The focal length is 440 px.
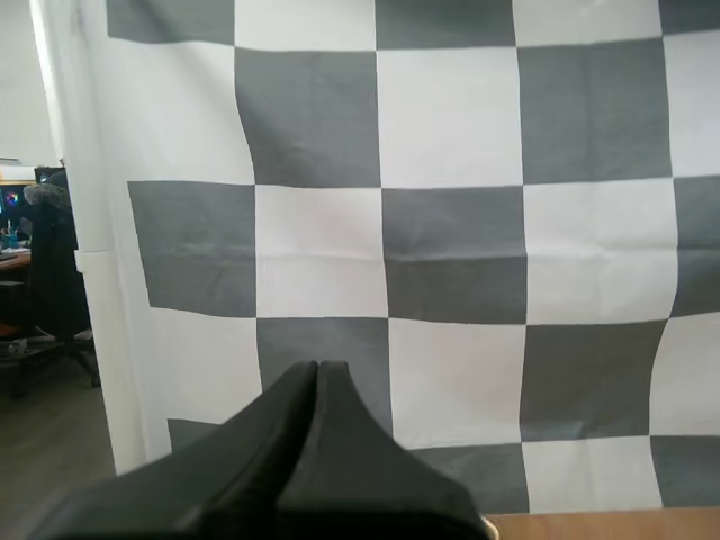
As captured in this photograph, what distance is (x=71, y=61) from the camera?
473 millimetres

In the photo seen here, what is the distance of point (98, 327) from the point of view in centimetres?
52.6

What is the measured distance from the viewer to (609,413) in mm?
521

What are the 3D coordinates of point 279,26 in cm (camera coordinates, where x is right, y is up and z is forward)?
(-9.9, 27.2, 48.5)

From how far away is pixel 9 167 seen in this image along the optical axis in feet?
11.562

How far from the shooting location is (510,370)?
51.0 centimetres

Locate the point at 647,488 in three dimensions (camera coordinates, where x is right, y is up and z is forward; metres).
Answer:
(0.333, -0.262, 0.515)

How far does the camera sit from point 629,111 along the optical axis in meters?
0.471

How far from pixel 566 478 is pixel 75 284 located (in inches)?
111.95

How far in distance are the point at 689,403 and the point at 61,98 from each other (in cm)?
79.7

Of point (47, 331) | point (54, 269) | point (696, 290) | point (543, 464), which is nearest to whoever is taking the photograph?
point (696, 290)

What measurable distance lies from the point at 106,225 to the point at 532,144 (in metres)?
0.499

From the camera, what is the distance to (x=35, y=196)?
2.260 meters

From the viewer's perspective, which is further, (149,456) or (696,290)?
(149,456)

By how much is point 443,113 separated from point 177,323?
39.9 centimetres

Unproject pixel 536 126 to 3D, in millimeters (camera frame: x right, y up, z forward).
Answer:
(186, 158, 481)

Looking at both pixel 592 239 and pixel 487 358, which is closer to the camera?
pixel 592 239

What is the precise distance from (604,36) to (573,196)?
183mm

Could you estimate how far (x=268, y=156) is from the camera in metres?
0.498

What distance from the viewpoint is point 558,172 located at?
47.9cm

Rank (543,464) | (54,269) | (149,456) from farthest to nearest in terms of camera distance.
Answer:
(54,269) > (149,456) > (543,464)

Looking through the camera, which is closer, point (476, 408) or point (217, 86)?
point (217, 86)

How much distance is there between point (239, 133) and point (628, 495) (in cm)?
62.2
